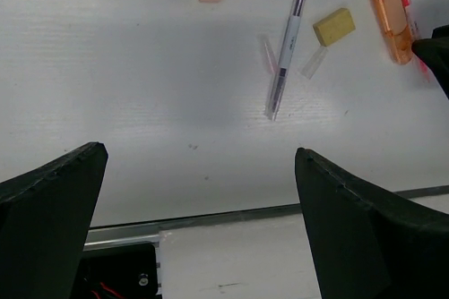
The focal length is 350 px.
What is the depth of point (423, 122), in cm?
39.5
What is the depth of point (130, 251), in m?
0.373
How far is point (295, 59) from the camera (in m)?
0.335
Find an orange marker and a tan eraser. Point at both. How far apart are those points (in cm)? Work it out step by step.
Orange marker: pixel (392, 16), depth: about 32.6 cm
Tan eraser: pixel (336, 25), depth: about 31.9 cm
Difference across the image: about 5.6 cm
Depth difference = 32.6 - 31.9 = 0.7 cm
Total distance = sqrt(difference across the image^2 + depth difference^2) = sqrt(5.6^2 + 0.7^2) = 5.6 cm
